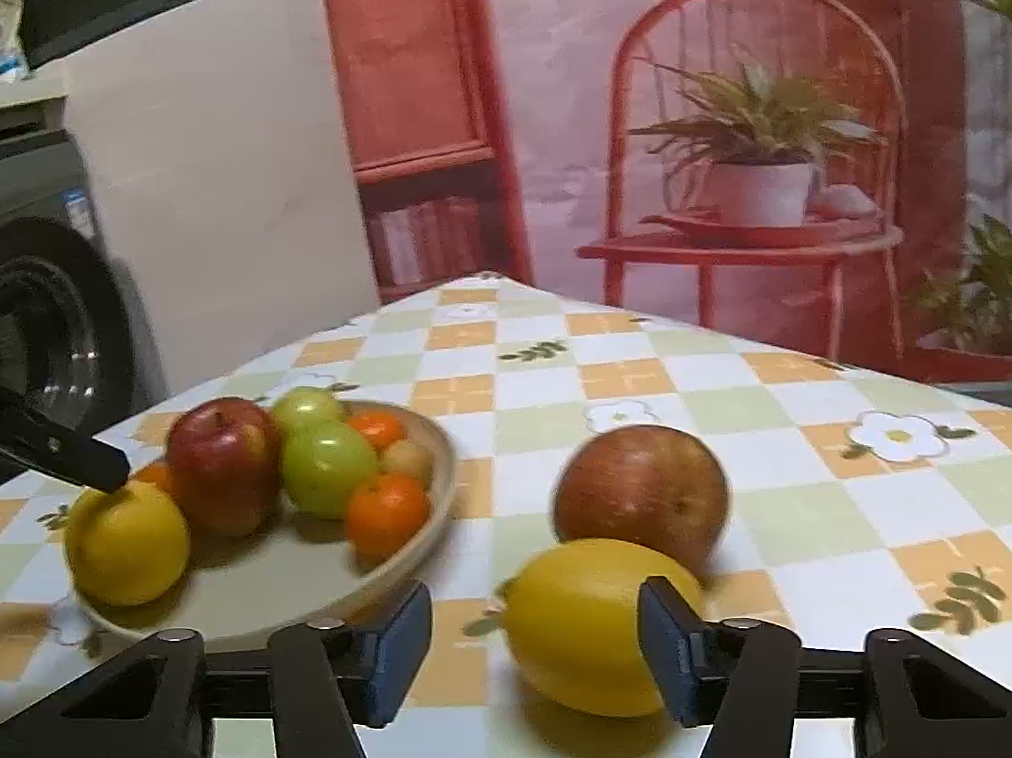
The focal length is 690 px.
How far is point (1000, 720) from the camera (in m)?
0.059
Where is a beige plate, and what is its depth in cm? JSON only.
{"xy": [419, 552], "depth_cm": 26.5}
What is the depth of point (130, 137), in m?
1.095
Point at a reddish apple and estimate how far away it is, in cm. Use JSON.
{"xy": [640, 497], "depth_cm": 23.0}
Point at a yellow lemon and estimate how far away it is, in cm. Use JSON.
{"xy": [127, 542], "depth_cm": 24.5}
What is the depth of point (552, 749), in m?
0.200
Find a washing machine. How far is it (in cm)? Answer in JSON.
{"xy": [16, 315], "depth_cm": 102.3}
